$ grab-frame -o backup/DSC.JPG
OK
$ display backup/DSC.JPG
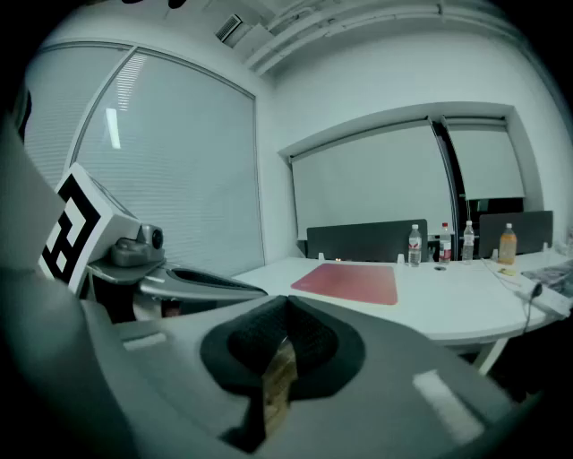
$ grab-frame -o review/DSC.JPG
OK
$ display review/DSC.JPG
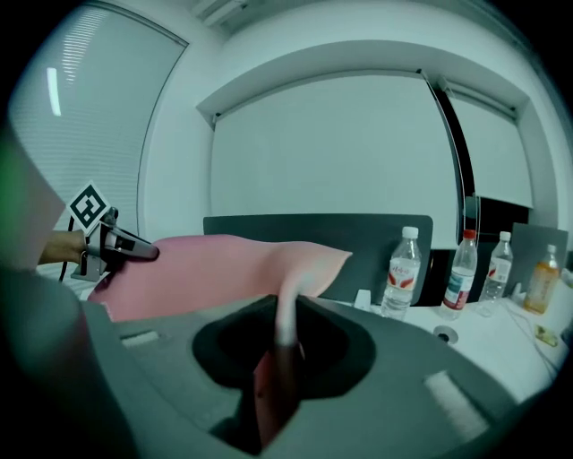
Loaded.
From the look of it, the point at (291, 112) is 21.4 inches from the camera.
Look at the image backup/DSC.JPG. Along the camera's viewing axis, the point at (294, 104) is 42.3 inches out.
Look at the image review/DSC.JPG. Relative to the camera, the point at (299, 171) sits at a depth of 21.9 inches.
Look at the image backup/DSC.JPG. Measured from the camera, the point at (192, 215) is 26.8 inches away.
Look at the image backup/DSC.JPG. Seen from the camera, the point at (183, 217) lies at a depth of 25.1 inches.
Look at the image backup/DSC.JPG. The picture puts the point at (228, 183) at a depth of 34.1 inches.
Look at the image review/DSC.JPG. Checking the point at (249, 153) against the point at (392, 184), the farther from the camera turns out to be the point at (249, 153).
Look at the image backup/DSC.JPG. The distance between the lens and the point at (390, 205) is 32.6 inches.
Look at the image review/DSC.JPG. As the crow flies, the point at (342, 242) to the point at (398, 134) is 19.8 inches.
